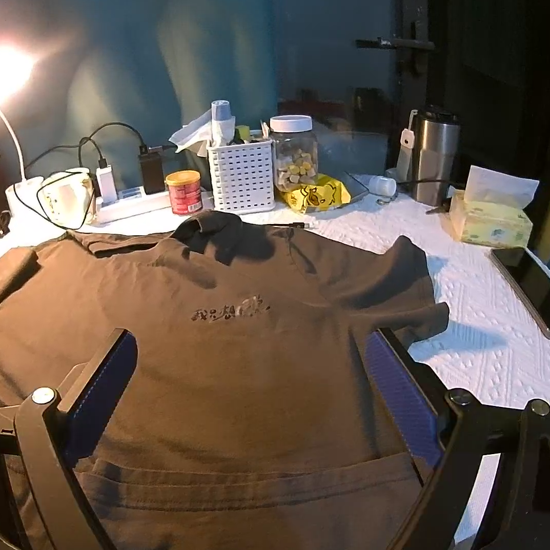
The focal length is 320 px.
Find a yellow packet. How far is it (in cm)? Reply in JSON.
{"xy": [327, 192], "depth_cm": 46.4}
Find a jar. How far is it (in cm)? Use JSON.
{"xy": [296, 142], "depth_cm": 44.7}
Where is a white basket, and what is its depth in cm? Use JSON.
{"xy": [242, 171], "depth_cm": 45.9}
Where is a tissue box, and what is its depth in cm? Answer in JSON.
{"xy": [478, 223], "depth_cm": 35.1}
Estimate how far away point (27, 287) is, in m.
0.344
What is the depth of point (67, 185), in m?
0.470
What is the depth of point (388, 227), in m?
0.427
